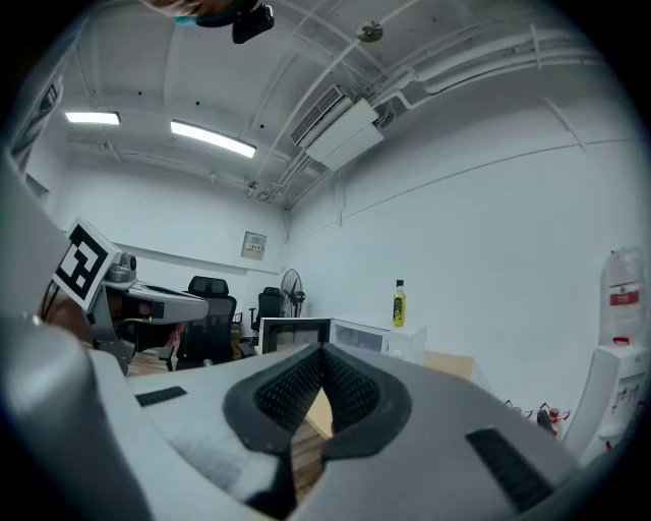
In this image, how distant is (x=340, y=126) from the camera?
1.31 meters

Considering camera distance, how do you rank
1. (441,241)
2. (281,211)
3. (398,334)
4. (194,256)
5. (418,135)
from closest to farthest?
1. (398,334)
2. (441,241)
3. (418,135)
4. (194,256)
5. (281,211)

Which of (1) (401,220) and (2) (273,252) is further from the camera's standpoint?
(2) (273,252)

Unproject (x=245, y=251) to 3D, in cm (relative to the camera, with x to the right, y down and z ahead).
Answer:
(-155.9, -23.5, 277.3)

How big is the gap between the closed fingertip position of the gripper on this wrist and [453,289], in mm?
1191

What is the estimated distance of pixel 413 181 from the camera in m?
1.26

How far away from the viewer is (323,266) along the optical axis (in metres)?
2.07

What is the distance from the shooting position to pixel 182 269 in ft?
6.92

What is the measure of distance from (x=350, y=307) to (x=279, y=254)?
2.12 m

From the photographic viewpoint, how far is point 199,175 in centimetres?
219.7

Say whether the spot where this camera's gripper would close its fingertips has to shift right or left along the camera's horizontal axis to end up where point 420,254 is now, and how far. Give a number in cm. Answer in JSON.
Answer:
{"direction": "right", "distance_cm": 76.8}

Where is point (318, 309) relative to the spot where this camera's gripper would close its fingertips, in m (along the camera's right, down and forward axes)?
(-0.091, 0.554, 1.877)

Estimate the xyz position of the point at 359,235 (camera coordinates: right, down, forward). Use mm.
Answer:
(372, -317, 1678)

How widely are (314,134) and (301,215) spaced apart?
1.57 meters

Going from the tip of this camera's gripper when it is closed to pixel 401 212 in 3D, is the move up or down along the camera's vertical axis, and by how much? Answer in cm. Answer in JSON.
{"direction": "up", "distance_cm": 54.1}

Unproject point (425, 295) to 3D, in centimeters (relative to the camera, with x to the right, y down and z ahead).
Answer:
(75.3, 24.0, 103.6)

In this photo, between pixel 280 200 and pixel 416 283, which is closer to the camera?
pixel 416 283

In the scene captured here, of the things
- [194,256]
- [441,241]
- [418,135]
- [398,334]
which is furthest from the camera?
[194,256]

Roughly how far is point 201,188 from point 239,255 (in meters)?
1.53

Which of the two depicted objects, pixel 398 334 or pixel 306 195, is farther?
pixel 306 195

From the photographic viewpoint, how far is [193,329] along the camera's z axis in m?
0.95

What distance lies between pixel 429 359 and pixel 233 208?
354.5 cm

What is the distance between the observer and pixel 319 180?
2.46 m

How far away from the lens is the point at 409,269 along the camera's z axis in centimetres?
118.2

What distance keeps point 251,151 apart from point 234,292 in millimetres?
2364

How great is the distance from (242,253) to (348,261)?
83.36 inches

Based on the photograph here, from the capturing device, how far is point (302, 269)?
248.4 centimetres
